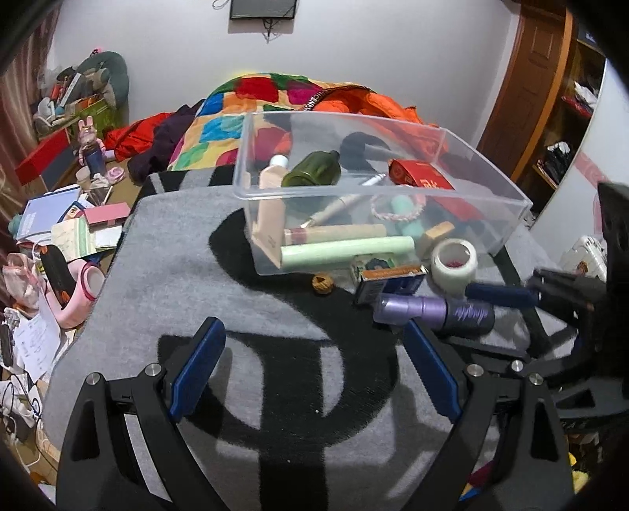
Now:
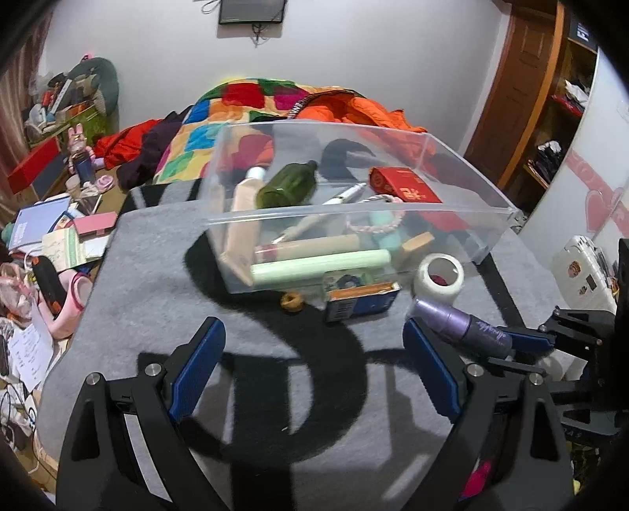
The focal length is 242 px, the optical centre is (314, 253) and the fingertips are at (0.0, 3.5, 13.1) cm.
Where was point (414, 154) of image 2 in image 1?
[429, 150]
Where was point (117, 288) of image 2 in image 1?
[135, 272]
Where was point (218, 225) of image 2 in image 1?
[253, 202]
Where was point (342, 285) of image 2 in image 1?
[371, 267]
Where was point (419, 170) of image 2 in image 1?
[436, 163]
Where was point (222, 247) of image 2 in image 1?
[251, 228]
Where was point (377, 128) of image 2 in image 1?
[394, 122]
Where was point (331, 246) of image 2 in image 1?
[357, 232]
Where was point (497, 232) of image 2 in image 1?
[510, 225]
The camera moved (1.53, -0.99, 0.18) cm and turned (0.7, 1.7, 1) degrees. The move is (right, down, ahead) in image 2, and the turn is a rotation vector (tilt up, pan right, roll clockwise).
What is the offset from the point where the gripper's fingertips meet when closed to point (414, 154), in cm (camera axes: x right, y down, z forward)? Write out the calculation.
In image 1: (429, 150)
Lens distortion: too large to triangulate
Depth by eye ≈ 28.4 cm
Right of the camera ≈ 13.3 cm
Down from the camera ≈ -13.3 cm
From the fingertips = (right, down, depth) - fingertips = (13.3, -13.3, 28.4) - (0.0, 3.5, 13.1) = (13.3, -16.8, 15.3) cm
If I closed now, would that point be between the fingertips? no
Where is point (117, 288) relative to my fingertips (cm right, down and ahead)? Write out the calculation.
In image 1: (135, 272)
Lens distortion: too large to triangulate
Depth by eye ≈ 15.0 cm
Right of the camera ≈ -16.4 cm
Down from the camera ≈ 2.9 cm
From the fingertips = (right, down, depth) - fingertips = (-16.4, 2.9, 15.0) - (0.0, 3.5, 13.1) = (-16.4, -0.6, 1.9) cm
If I closed now, would that point be between the fingertips? no
